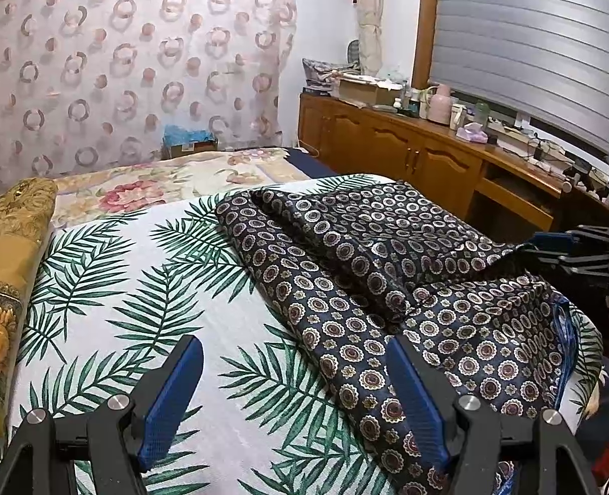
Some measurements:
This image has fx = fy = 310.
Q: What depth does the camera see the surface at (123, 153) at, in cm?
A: about 173.8 cm
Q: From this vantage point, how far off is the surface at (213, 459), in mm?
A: about 138 mm
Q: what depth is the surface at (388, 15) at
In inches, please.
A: about 69.3 in
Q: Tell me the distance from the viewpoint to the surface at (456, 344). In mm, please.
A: about 191 mm
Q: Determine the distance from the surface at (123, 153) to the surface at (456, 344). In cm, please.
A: about 213.4 cm
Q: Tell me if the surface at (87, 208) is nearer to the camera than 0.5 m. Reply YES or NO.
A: NO
